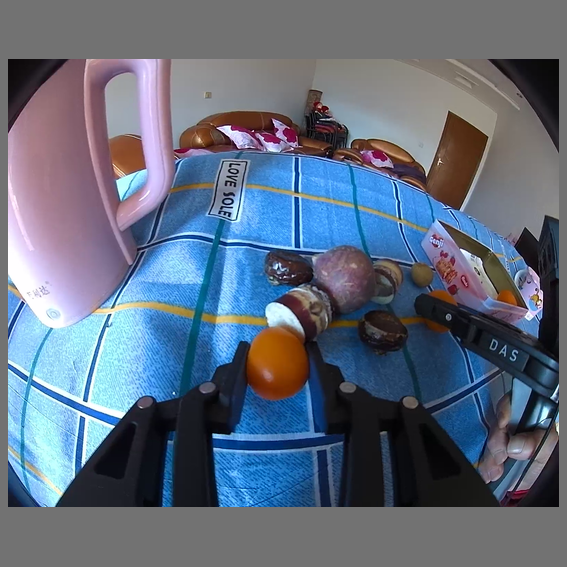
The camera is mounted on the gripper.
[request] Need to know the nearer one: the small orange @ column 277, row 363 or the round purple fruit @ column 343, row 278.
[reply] the small orange
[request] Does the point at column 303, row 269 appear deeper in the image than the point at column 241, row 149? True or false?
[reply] false
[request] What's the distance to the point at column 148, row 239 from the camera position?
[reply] roughly 18.6cm
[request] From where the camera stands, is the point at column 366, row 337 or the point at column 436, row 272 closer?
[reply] the point at column 366, row 337
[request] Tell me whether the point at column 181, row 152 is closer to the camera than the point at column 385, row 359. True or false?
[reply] false
